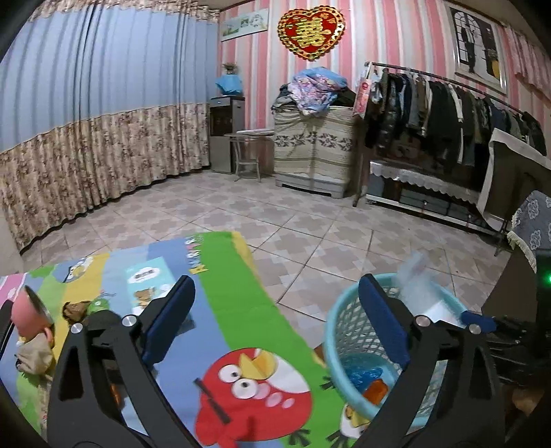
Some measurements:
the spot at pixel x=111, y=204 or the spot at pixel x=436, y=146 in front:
the spot at pixel x=436, y=146
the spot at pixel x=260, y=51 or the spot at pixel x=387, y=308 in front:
the spot at pixel x=387, y=308
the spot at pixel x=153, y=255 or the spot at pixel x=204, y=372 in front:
the spot at pixel x=204, y=372
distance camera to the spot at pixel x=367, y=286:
100 millimeters
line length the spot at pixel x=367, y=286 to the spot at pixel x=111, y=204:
2499 millimeters
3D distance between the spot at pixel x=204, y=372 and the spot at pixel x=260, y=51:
3004 millimeters
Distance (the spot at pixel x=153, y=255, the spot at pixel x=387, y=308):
402 millimeters
